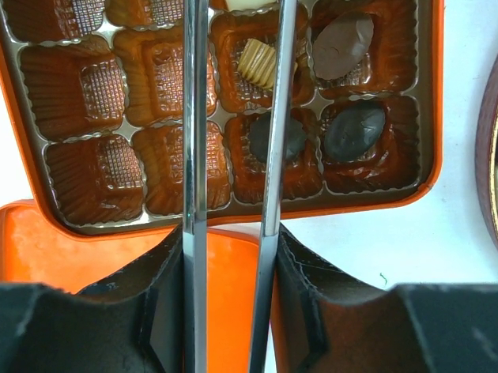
- grip width for the chocolate at column 341, row 45: 2.3 centimeters
- lens-to-lid at column 34, row 254 distance: 22.7 centimeters
- longest extent of the chocolate at column 341, row 45: 3.5 centimeters
